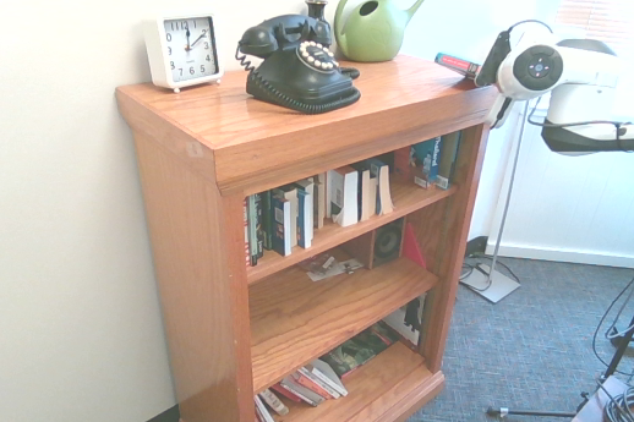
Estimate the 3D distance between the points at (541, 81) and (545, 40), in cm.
17.4
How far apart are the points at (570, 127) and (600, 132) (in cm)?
4.3
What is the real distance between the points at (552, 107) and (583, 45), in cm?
10.1
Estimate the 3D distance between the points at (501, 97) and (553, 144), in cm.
16.6
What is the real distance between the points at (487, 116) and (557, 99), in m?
0.16
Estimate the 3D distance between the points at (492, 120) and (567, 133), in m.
0.18
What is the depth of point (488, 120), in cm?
93.8
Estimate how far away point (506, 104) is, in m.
0.90
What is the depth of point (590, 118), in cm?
75.9
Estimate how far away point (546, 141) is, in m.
0.81
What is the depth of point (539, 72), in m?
0.73
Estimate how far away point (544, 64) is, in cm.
73.1
